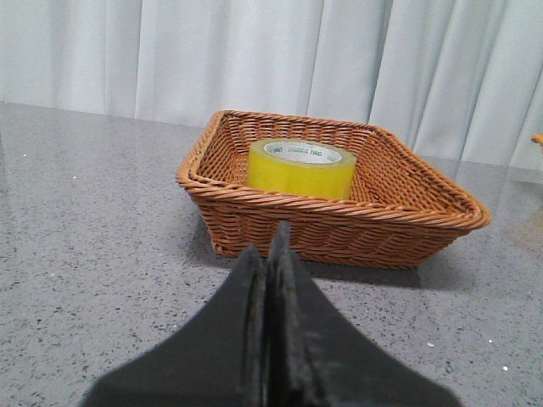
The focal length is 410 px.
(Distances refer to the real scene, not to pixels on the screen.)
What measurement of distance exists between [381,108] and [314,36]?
0.579 ft

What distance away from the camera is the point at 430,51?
74.0cm

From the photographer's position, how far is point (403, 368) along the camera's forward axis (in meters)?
0.066

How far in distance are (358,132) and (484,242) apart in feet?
0.791

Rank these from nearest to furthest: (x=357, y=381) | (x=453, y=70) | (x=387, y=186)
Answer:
1. (x=357, y=381)
2. (x=387, y=186)
3. (x=453, y=70)

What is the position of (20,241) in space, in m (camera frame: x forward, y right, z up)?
(0.323, -0.193, -0.043)

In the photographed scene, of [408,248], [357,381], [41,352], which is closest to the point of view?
[357,381]

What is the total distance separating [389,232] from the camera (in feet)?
1.013

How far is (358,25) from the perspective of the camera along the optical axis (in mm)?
720

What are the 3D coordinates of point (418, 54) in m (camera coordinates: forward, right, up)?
(0.732, 0.256, 0.227)

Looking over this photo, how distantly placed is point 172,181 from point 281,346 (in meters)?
0.423

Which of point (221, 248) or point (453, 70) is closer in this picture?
point (221, 248)

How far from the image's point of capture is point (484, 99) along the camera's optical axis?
30.15 inches

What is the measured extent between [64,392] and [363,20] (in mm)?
693

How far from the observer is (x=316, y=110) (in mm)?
771

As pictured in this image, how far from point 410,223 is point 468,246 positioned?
16.3 centimetres

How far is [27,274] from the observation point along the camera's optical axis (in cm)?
28.4

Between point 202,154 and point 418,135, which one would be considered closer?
point 202,154

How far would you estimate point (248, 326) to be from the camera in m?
0.081

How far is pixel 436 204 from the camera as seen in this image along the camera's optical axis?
378 mm

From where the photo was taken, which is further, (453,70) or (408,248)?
(453,70)

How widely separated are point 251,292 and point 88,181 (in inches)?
16.25

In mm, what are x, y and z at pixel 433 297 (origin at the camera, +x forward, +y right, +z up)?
(319, 122, -86)
